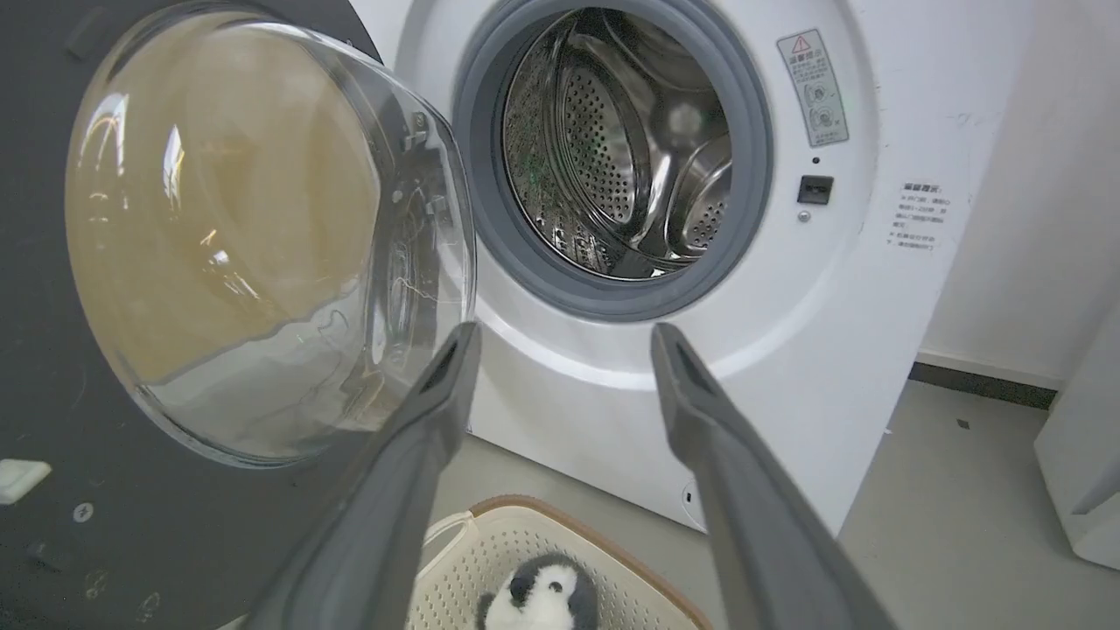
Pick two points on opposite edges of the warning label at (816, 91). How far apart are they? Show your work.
Actual size ≈ 8.0 cm
Endpoints: (797, 34), (833, 142)
Size in the image = √((833 - 797)² + (142 - 34)²) = 114 px
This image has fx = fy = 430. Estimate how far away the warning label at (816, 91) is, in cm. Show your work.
Distance = focal length × actual size / size in the image = 430 × 8.0 / 114 = 30.2 cm
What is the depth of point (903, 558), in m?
0.539
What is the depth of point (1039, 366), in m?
0.695
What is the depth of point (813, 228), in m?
0.345
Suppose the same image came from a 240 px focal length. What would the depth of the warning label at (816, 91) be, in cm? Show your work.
Distance = focal length × actual size / size in the image = 240 × 8.0 / 114 = 16.8 cm
